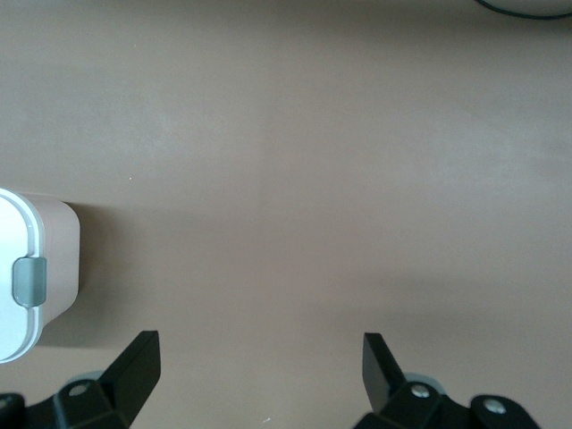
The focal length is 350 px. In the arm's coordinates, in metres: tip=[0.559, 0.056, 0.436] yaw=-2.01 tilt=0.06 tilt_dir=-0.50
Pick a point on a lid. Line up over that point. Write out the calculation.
Lid: pixel (22, 263)
Spot straight below the gripper: (279, 236)
Gap right in the picture ≈ -0.329 m
Gap up in the picture ≈ -0.012 m
Picture right, in the arm's axes = (cos(yaw), sin(yaw)) = (cos(-2.01), sin(-2.01)) = (-0.425, -0.905)
Picture up, in the arm's axes = (-sin(yaw), cos(yaw)) = (0.905, -0.425)
Move = gap right × picture right + gap up × picture up = -0.329 × (-0.425, -0.905) + (-0.012) × (0.905, -0.425) = (0.129, 0.303) m
Target = tip + move = (0.559, 0.056) + (0.129, 0.303) = (0.688, 0.359) m
Distance to move = √(0.129² + 0.303²) = 0.329 m
Lined up before moving (within 0.02 m)? 0.329 ≥ 0.02, so no
